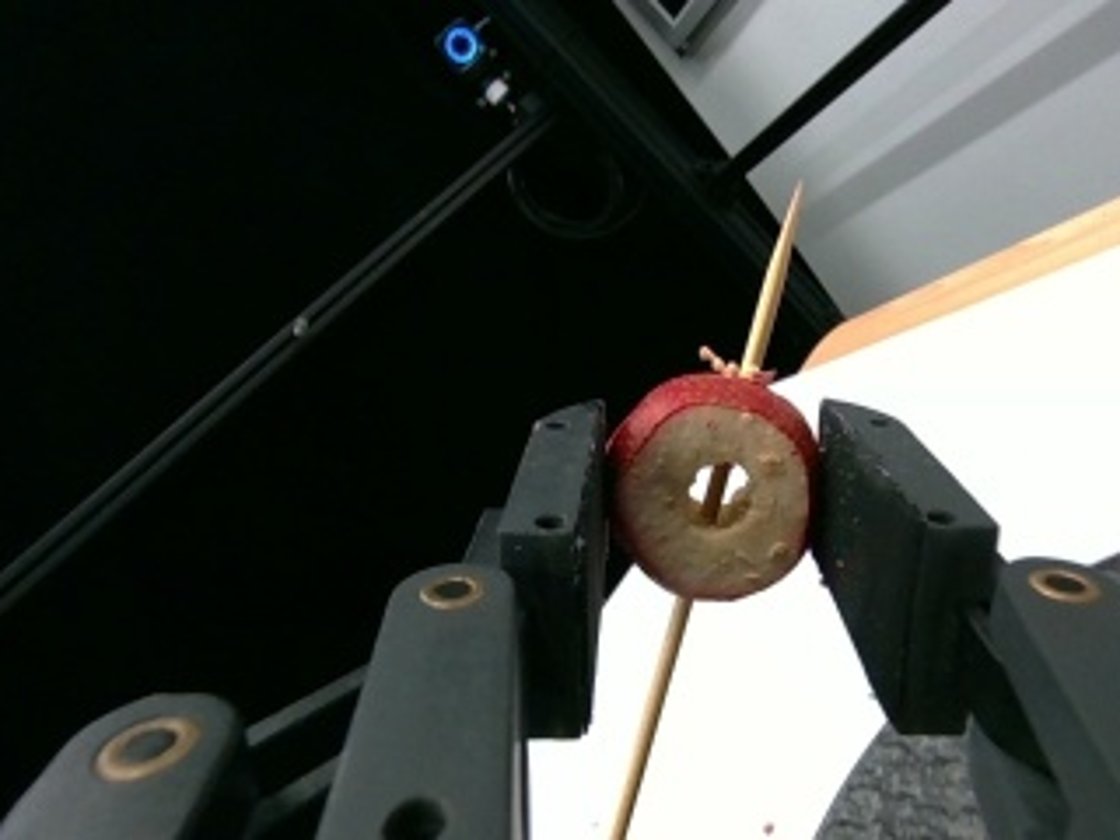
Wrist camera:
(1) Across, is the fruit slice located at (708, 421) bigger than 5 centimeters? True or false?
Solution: false
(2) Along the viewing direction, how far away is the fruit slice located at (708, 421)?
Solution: 9 centimeters
